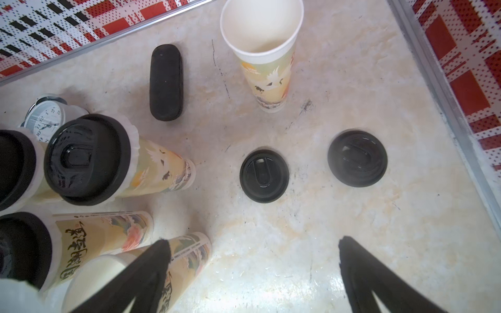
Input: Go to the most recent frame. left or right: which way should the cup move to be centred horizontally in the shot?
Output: right
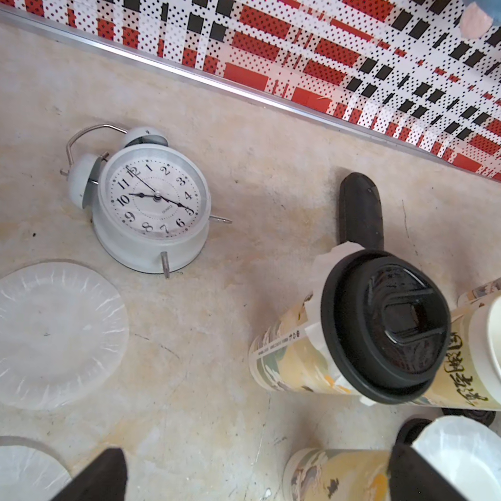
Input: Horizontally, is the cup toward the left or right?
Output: right
